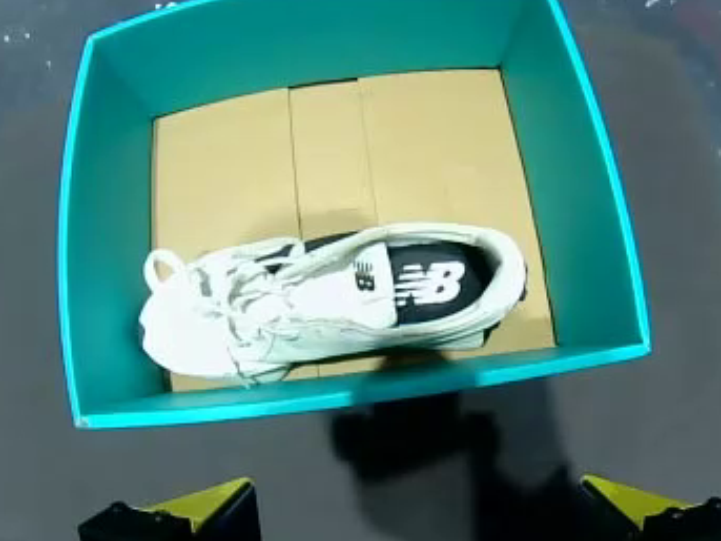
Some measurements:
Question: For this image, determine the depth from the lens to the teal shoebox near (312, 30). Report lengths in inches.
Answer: 11.8

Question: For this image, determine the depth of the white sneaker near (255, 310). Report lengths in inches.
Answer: 10.9

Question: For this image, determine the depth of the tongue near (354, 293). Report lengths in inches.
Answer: 10.7

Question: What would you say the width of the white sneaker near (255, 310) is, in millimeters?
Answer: 73

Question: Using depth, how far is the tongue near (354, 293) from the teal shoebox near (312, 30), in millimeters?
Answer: 230

